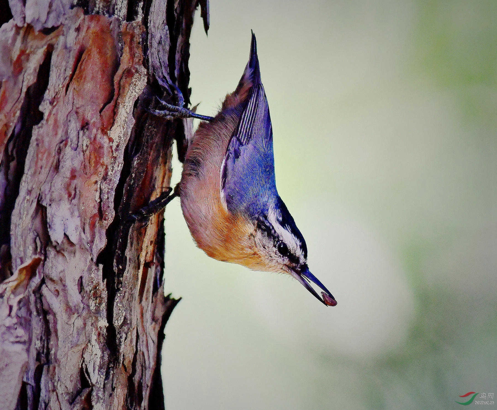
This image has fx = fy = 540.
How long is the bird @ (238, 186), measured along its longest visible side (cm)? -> 10.8 cm.
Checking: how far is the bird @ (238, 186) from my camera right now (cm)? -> 20.8 cm.
